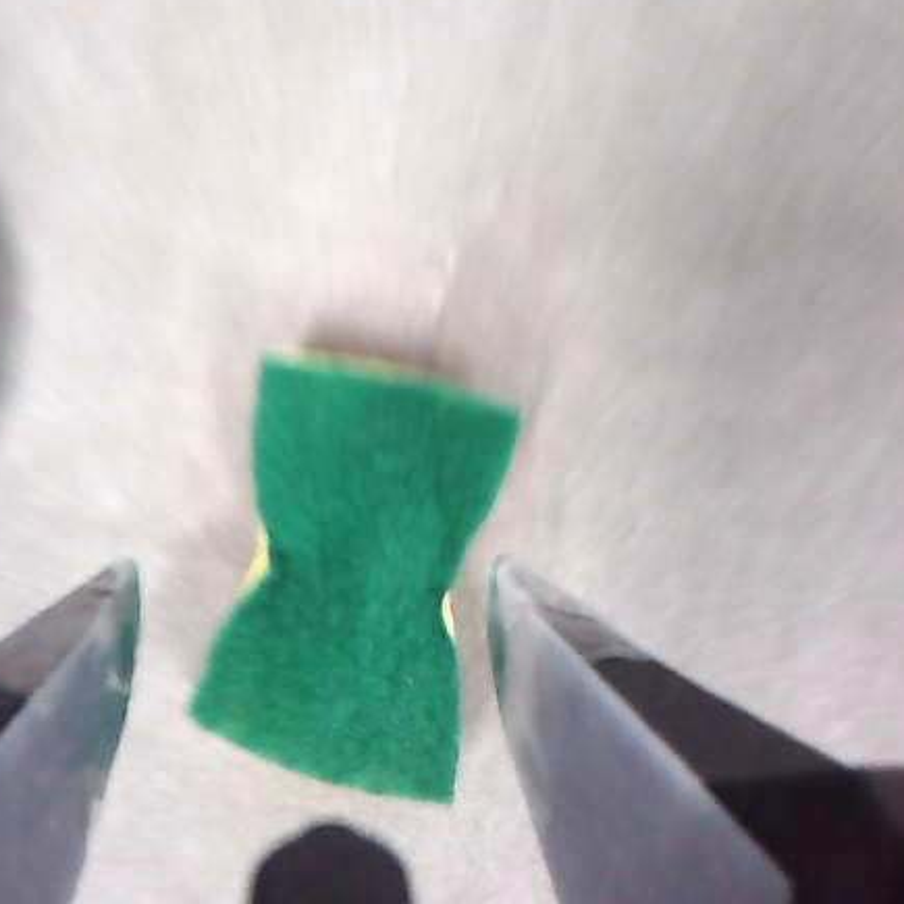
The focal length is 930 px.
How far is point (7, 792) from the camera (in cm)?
8.7
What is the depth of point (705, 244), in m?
0.266
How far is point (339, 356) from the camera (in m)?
0.271
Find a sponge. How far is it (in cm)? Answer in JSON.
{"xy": [379, 462], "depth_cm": 22.9}
